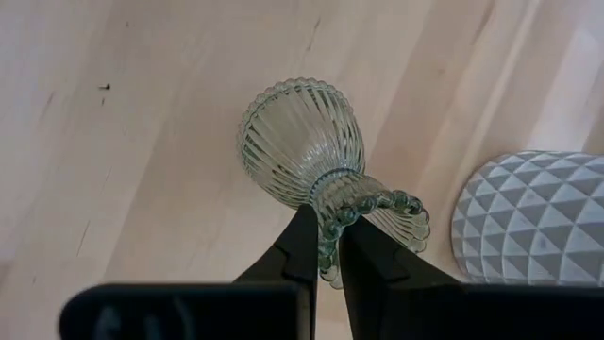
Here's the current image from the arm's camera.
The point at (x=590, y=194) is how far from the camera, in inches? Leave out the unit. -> 6.8
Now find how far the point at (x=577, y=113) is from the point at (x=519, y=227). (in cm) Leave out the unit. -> 16.6
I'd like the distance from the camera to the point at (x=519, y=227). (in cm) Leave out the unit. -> 19.8
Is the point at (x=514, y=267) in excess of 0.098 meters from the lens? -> yes
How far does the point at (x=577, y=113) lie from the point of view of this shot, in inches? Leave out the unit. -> 11.1
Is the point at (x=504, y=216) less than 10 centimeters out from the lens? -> no
